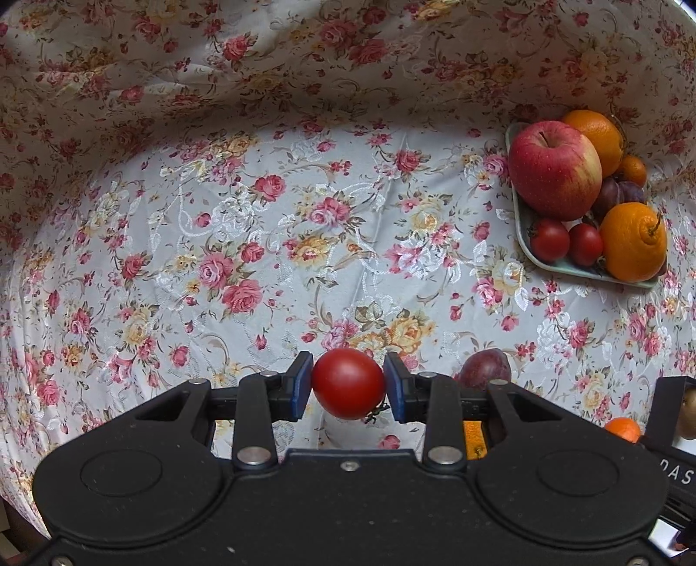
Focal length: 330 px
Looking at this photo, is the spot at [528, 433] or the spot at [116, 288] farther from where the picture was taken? the spot at [116, 288]
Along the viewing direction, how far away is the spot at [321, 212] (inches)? about 9.3 inches
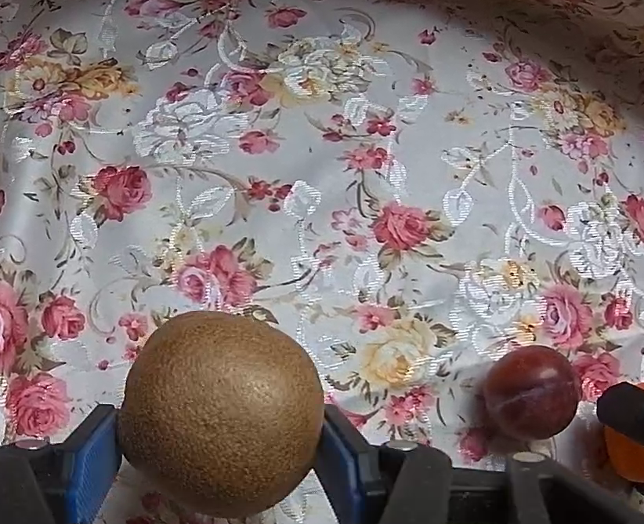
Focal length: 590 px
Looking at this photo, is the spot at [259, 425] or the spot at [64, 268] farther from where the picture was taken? the spot at [64, 268]
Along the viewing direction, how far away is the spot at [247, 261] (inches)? about 8.6 inches
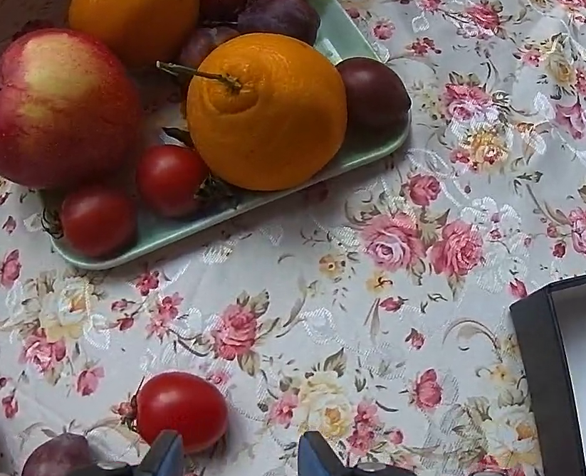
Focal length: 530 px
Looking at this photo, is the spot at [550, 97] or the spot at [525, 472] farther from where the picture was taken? the spot at [550, 97]
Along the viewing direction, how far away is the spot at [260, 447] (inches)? about 8.2 inches
